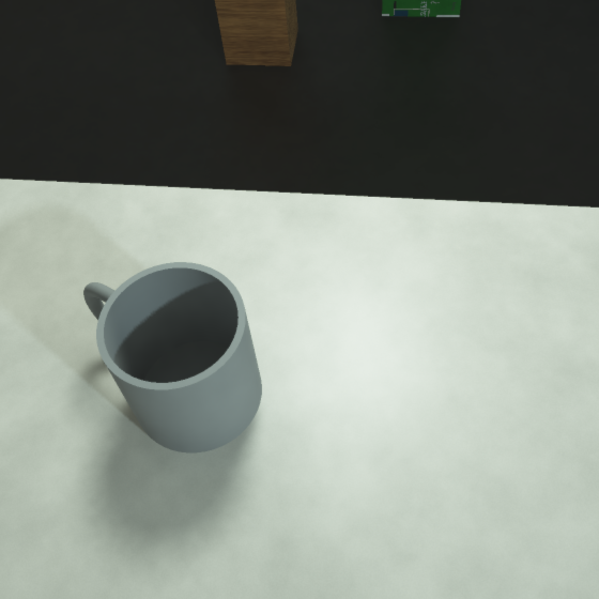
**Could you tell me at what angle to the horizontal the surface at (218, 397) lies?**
90°

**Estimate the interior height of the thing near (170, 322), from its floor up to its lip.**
91 mm

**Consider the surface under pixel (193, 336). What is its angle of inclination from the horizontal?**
89°

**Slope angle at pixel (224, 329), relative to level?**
90°

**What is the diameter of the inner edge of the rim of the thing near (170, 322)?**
82 mm

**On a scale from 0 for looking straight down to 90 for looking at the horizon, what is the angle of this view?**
34°

